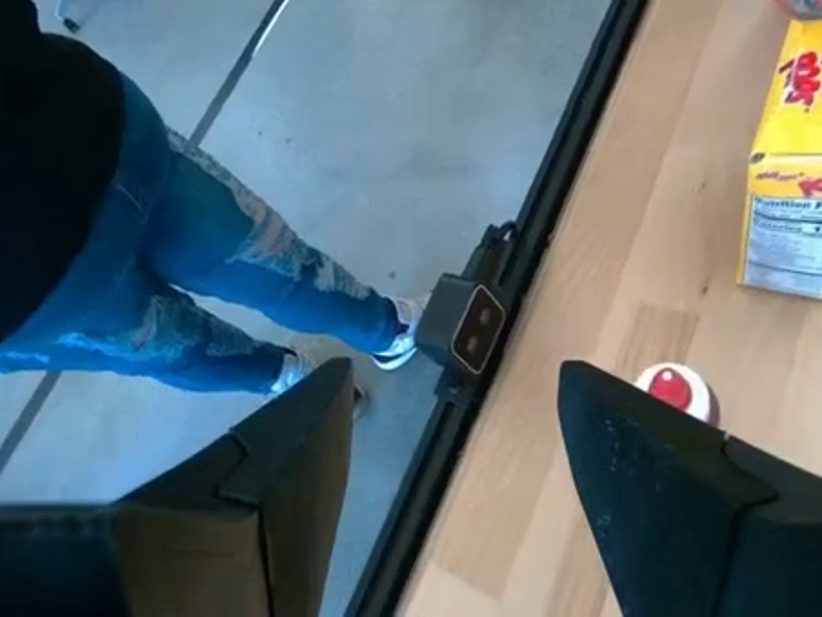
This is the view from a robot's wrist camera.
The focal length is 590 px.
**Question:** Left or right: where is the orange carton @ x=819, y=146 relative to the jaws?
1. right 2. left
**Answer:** 1.

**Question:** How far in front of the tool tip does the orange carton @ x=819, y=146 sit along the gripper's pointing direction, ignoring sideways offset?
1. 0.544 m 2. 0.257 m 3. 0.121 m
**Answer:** 3.

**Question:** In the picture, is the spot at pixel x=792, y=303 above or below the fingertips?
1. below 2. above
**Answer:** 2.

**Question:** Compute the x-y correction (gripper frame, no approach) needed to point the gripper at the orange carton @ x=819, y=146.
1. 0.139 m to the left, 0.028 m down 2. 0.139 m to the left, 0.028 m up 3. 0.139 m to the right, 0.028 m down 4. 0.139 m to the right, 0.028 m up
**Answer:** 4.

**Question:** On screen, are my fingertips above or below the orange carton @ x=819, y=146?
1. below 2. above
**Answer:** 1.

